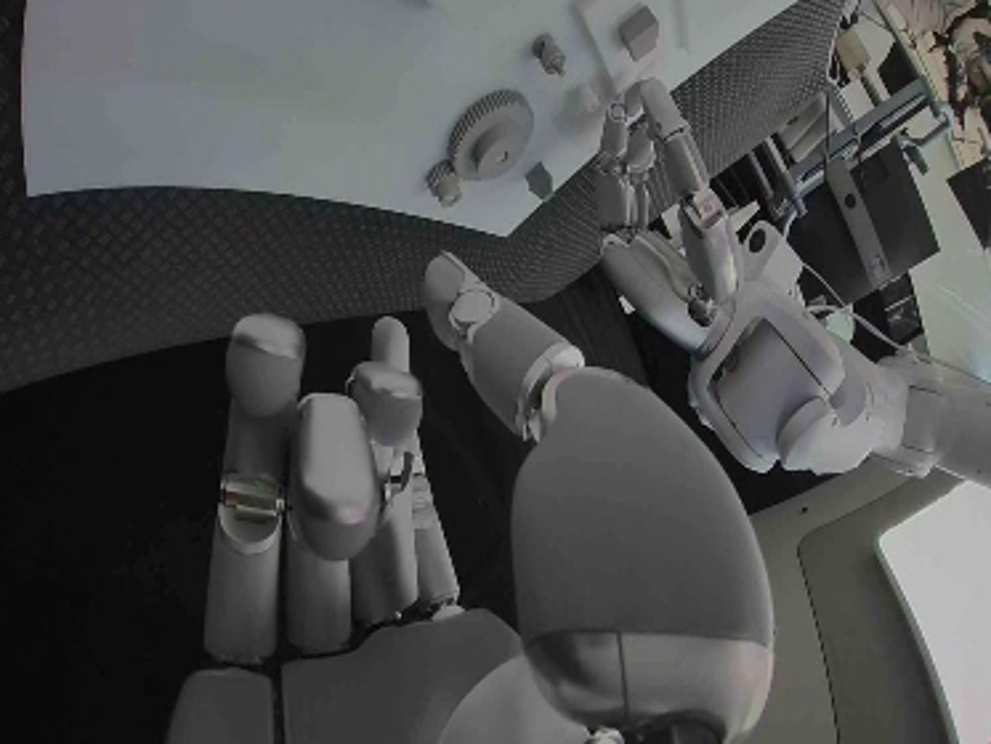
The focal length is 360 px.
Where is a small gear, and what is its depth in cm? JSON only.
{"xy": [492, 136], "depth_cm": 19.4}
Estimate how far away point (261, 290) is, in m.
0.230
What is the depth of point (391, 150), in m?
0.187
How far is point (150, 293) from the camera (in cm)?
16.0
